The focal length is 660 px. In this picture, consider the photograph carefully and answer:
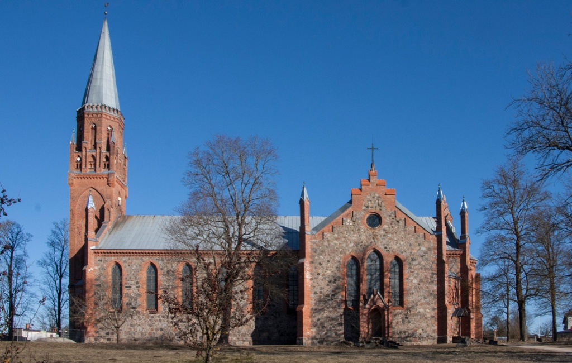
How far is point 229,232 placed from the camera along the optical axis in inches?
1713

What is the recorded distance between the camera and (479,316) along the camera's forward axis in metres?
45.2

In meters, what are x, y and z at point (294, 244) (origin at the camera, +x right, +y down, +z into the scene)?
(0.62, 4.53, 47.25)

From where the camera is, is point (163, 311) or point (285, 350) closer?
point (285, 350)

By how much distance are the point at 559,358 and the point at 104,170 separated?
124 ft

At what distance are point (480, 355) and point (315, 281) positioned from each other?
15.9 metres

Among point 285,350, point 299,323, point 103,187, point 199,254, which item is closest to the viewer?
point 199,254

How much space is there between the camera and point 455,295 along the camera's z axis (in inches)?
1773

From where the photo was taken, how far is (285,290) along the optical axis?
147 ft

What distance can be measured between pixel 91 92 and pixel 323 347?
98.1 feet

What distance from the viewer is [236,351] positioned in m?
32.2

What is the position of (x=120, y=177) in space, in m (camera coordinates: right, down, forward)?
(-13.83, -0.35, 55.22)

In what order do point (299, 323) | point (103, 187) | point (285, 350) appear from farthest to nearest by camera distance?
point (103, 187) → point (299, 323) → point (285, 350)

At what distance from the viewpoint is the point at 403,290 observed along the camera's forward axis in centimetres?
4397

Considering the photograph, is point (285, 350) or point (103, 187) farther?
point (103, 187)

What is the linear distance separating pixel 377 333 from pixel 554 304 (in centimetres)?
1164

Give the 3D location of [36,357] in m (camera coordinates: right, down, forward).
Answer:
(-9.95, 7.03, 26.38)

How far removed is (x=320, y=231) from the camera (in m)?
44.6

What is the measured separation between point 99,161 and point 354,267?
22.9 metres

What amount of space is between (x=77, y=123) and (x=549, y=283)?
126 ft

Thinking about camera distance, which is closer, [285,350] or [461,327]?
[285,350]

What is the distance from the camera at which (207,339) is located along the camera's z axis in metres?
20.3

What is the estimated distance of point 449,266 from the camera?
151ft
